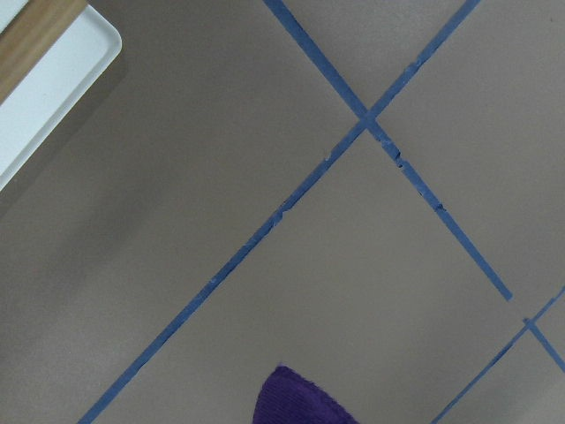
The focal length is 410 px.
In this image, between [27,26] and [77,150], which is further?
[77,150]

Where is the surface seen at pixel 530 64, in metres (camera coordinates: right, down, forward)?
(0.229, -0.139, 0.379)

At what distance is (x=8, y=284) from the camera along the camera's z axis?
0.290 m

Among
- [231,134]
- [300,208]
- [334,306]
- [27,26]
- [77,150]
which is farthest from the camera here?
[334,306]

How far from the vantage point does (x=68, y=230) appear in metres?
0.290

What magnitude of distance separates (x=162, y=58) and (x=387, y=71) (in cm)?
17.5

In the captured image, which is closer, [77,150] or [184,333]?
[77,150]

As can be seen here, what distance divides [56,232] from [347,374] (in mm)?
327

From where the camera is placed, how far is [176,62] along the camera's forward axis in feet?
0.899

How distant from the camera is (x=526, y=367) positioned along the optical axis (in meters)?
0.582

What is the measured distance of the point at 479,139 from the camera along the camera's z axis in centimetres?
39.2

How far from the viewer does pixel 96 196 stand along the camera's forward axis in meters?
0.289

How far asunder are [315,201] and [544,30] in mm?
261

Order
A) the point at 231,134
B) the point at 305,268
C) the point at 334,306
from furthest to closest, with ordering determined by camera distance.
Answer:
the point at 334,306, the point at 305,268, the point at 231,134

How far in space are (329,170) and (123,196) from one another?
0.165 meters

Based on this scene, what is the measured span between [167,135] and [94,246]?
98 mm

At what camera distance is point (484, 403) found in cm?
57.9

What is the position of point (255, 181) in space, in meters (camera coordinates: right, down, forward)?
(-0.022, -0.026, 0.327)

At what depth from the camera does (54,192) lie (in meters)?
0.278

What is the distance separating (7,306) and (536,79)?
490mm

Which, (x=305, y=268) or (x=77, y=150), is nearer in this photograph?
(x=77, y=150)

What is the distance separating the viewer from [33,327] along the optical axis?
308 millimetres

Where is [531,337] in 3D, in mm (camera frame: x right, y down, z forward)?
(338, 168, 557)
